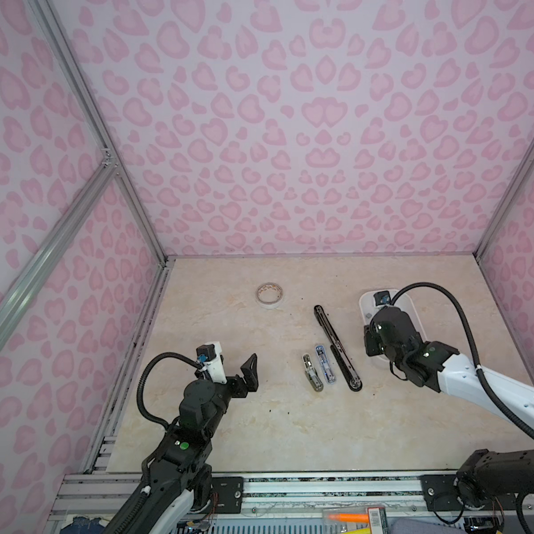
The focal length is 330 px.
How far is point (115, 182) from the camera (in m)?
0.993
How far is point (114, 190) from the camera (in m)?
0.986
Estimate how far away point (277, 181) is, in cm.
104.1
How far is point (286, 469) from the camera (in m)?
0.789
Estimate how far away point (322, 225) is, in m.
1.169
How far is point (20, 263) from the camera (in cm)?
67.1
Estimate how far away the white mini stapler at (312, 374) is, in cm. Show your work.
Physical size ≈ 11.3 cm
Edges: (302, 355), (321, 392)
Size in the image = √((321 - 302)² + (392 - 355)²) = 42 px
Depth = focal length × physical size / size in the image = 330 × 11.3 / 42 = 88.8 cm
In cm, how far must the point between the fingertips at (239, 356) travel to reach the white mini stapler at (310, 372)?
21.4
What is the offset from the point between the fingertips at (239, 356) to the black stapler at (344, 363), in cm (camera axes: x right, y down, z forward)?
27.5, 4.4, 11.3
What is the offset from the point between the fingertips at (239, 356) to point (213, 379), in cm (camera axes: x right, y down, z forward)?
-3.9, 3.3, -8.9
